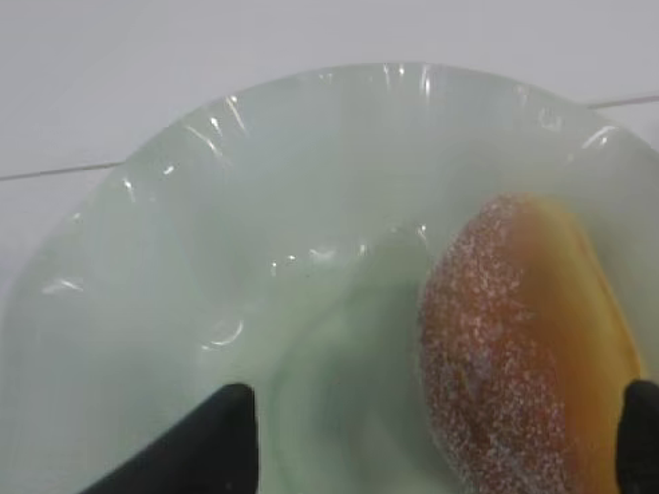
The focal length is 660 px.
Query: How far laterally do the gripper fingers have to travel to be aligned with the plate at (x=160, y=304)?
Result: 8.7 cm to the left.
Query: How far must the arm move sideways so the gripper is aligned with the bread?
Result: 2.3 cm to the right.
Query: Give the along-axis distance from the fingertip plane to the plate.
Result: 8.8 cm.
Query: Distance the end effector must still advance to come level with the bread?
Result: 4.7 cm.
